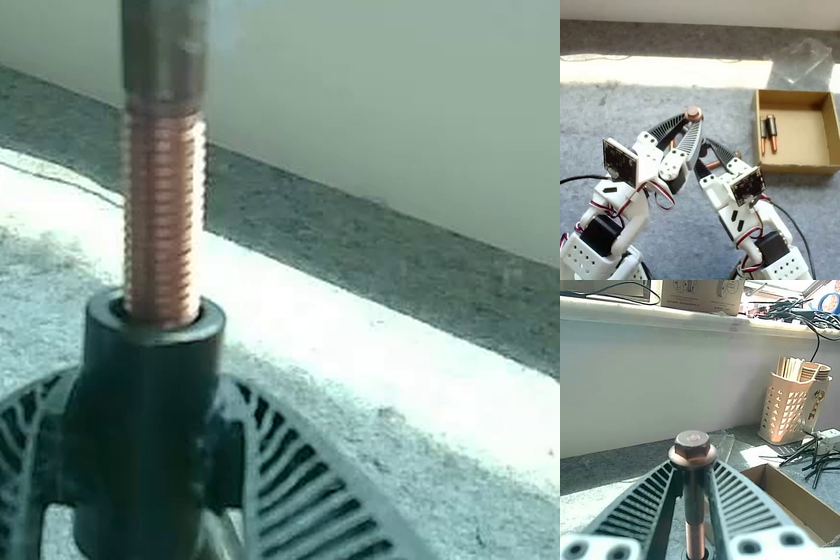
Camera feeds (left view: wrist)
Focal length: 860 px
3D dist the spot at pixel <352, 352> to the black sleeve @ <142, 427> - 282 mm
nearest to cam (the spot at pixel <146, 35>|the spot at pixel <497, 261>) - the spot at pixel <146, 35>
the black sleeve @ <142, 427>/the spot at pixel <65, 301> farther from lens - the spot at pixel <65, 301>
